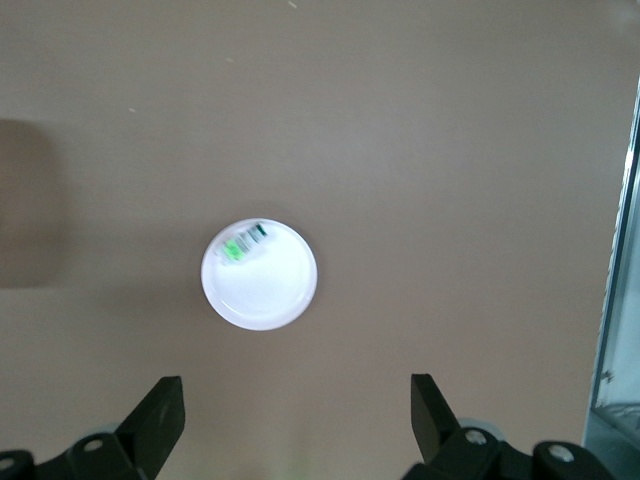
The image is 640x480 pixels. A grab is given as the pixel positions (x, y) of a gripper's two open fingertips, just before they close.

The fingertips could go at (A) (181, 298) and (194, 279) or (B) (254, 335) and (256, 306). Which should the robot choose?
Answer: B

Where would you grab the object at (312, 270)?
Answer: [[198, 257], [254, 256]]

